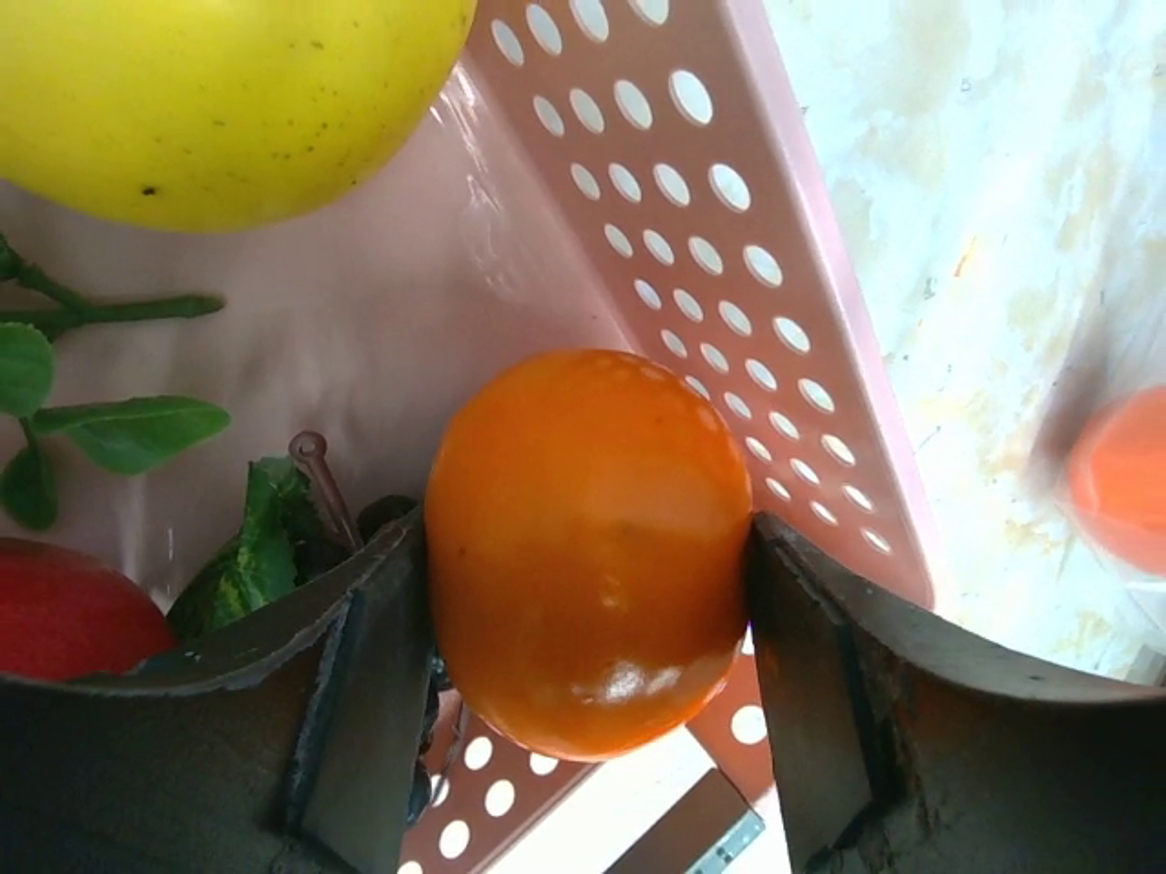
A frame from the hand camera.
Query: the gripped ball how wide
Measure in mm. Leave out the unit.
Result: 55
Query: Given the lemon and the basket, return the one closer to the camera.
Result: lemon
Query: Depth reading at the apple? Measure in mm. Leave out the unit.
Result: 110
